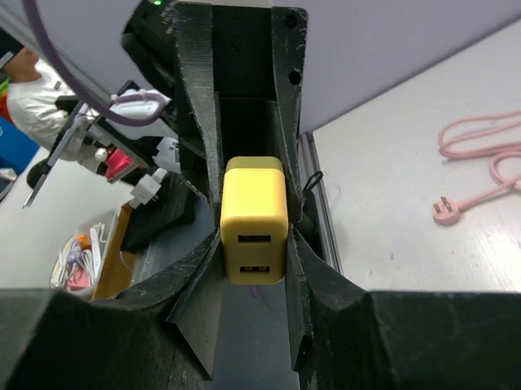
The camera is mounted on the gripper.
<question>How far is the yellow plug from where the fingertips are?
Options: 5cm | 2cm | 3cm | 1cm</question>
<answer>3cm</answer>
